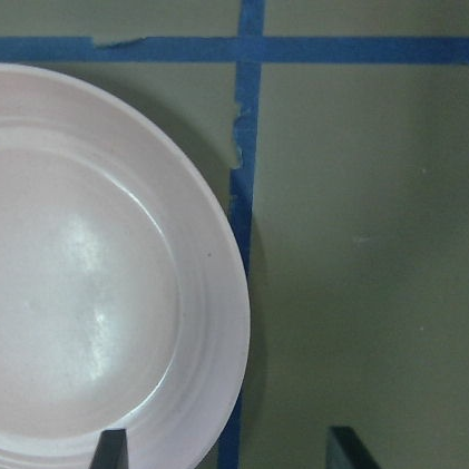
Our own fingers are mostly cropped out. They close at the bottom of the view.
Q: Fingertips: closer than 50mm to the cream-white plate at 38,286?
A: No.
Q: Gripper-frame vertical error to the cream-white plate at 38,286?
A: Up 41mm.
